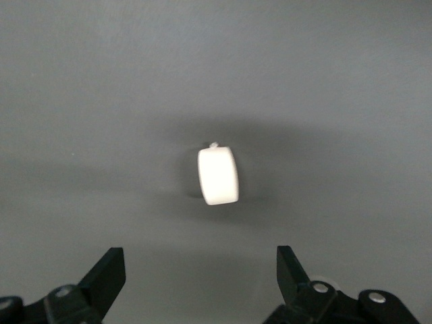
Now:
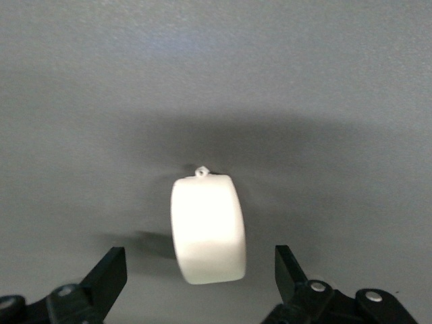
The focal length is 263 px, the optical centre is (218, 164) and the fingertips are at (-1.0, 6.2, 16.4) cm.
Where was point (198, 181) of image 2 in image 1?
[212, 150]
